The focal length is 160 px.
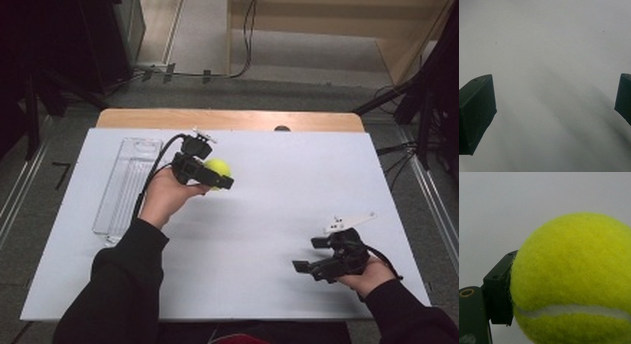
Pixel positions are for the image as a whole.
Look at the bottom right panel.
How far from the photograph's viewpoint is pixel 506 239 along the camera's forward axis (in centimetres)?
19.1

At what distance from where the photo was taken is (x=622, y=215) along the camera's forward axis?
231mm

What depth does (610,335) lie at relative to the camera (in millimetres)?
52

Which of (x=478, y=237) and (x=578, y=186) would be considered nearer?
(x=478, y=237)

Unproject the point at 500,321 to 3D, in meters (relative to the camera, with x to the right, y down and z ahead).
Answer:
(-0.022, 0.032, 0.079)

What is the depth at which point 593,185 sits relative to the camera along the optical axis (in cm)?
23.8

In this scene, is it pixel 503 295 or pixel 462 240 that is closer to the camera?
pixel 503 295

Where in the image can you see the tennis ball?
[585,279]

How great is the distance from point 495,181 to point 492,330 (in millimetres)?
182

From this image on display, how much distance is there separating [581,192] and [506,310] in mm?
212

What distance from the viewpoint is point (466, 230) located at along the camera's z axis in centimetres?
18.7

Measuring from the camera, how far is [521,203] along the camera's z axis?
208mm

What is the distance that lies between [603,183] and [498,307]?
0.251 meters

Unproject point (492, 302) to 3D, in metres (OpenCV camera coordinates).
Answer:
(-0.025, 0.021, 0.076)

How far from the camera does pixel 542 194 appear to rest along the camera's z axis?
21.8cm

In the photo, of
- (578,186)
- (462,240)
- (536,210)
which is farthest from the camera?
(578,186)

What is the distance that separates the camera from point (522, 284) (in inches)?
2.42

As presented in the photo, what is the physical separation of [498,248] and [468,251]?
3.2cm
